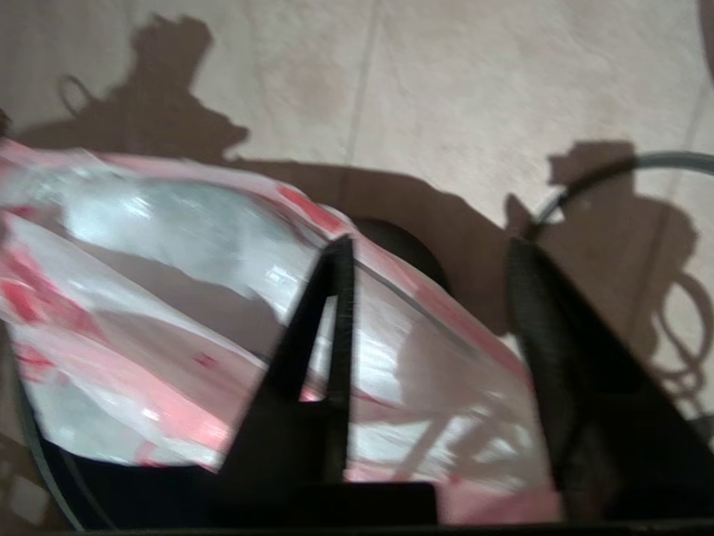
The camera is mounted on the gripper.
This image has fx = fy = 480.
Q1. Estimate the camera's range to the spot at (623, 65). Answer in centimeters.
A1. 38.8 centimeters.

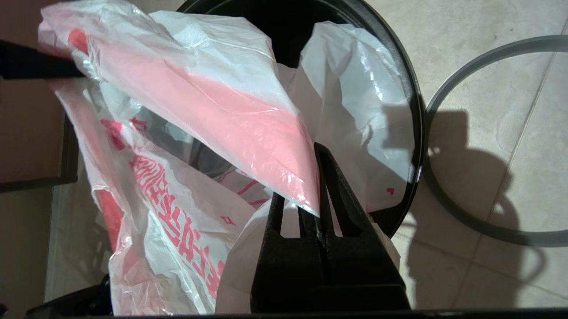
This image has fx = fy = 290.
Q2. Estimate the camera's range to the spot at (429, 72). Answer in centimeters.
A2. 40.0 centimeters.

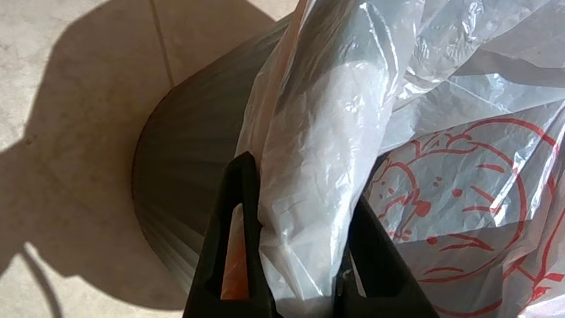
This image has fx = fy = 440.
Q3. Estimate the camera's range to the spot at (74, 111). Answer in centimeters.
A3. 33.4 centimeters.

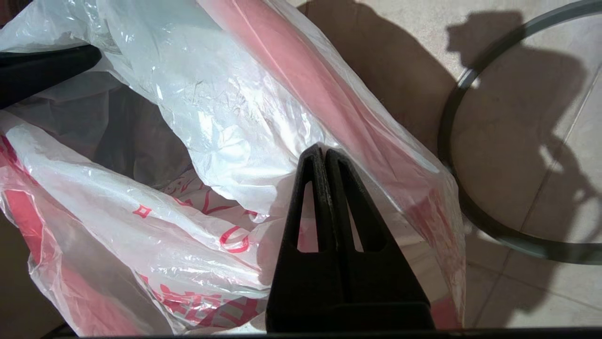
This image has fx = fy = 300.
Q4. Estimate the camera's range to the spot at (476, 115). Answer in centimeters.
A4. 32.1 centimeters.

